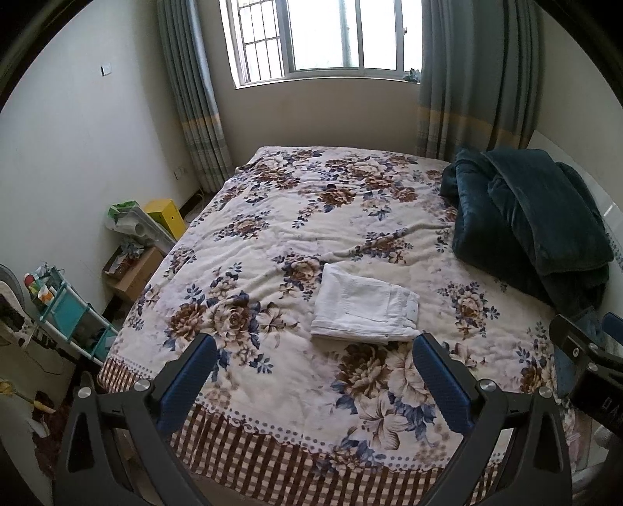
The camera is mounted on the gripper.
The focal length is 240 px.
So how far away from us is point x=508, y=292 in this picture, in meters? 0.667 m.
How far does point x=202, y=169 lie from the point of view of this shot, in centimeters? 195.9 cm.
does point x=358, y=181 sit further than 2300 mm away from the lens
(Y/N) N.
